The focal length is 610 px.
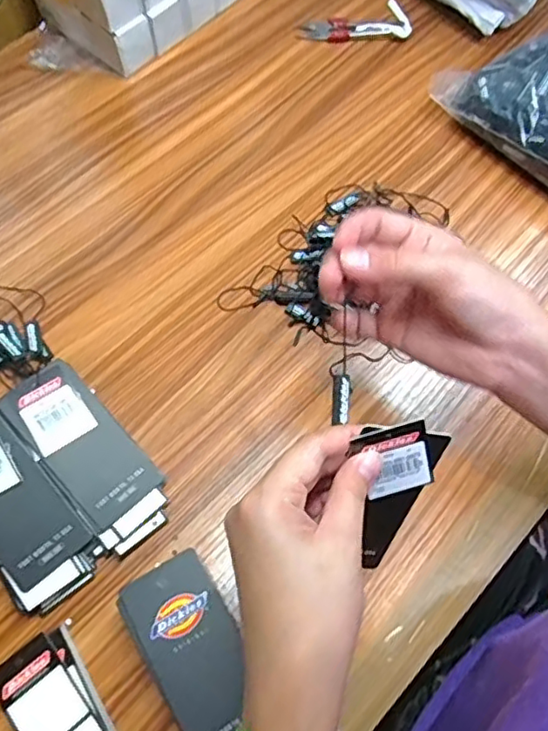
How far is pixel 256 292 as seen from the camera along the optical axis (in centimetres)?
46.9

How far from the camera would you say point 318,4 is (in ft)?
1.953

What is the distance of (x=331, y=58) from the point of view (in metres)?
0.568

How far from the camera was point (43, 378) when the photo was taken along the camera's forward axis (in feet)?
1.334

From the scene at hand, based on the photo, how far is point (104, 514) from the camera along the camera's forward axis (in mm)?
391

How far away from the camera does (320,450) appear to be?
0.930 ft

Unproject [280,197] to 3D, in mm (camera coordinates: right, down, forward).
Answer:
(5, -138, 497)

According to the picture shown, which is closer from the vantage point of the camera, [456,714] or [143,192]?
[456,714]

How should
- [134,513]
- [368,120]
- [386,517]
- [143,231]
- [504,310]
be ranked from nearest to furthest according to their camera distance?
1. [504,310]
2. [386,517]
3. [134,513]
4. [143,231]
5. [368,120]

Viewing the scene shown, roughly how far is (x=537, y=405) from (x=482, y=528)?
122 mm

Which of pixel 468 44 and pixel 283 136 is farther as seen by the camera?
pixel 468 44

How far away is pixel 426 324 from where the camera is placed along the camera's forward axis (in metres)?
0.327

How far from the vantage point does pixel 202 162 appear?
51.6cm

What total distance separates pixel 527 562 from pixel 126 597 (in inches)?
11.99

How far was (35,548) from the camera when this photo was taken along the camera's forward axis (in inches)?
14.96

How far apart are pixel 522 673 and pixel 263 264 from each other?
0.321m

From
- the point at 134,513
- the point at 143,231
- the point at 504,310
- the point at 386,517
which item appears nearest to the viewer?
the point at 504,310

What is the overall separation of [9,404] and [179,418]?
0.358 feet

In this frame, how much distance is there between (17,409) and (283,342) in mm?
186

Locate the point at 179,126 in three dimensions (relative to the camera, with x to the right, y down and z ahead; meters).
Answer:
(-0.083, -0.212, 0.537)

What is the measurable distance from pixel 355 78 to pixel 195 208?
209mm

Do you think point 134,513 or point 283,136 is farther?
point 283,136

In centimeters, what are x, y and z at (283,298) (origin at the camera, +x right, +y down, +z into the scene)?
(0.8, -5.1, 46.4)
